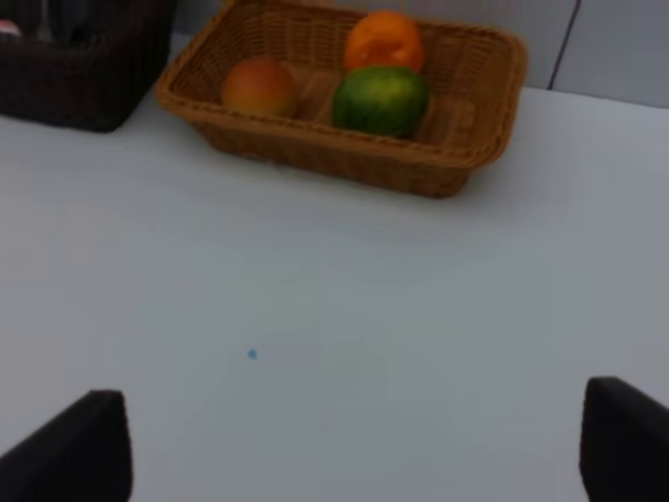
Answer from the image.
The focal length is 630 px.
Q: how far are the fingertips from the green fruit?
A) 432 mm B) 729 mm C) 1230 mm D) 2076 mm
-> A)
